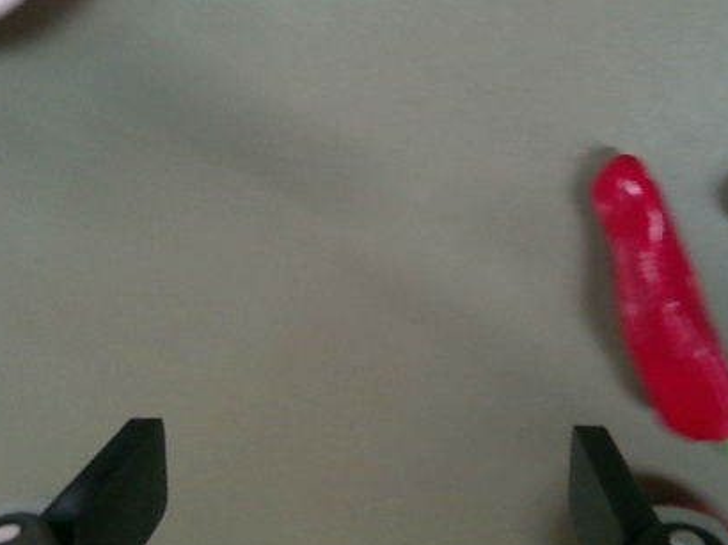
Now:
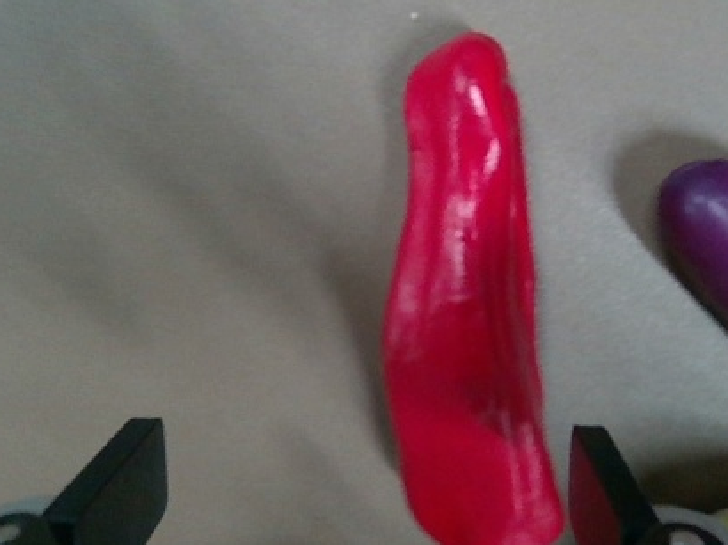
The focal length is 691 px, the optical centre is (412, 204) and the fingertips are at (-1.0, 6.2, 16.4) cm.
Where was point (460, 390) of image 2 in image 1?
[675, 349]
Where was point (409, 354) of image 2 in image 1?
[639, 337]
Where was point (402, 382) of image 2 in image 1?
[640, 354]
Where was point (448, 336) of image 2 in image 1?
[659, 322]
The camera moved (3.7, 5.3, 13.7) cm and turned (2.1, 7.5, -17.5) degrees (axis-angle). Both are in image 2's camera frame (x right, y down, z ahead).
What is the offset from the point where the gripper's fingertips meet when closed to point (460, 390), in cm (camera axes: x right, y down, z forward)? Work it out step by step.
Same point in image 1: (675, 349)
Lens distortion: small
Without the rotation = (675, 349) rotated by (-2.1, -7.5, 17.5) degrees = (522, 427)
Parallax in x = 522 - 460 = 62 px
Pixels from centre = 522 - 412 = 110 px
Depth = (focal length * move right - pixels from centre * move ahead) / parallax = (691 * 3.7 - 110 * 13.7) / 62 = (2556.7 - 1507) / 62 = 1049.7 / 62 = 16.9 cm
Right of the camera = (x - centre x) * depth / focal length = (460 - 412) * 16.9 / 691 = 1.2 cm
Down from the camera = (y - centre y) * depth / focal length = (390 - 204) * 16.9 / 691 = 4.5 cm
Offset = (right, down, depth) - fingertips = (1.2, 4.5, 16.9) - (-1.0, 6.2, 16.4) = (2.2, -1.7, 0.5) cm
Would closing now pinch that exact spot? maybe
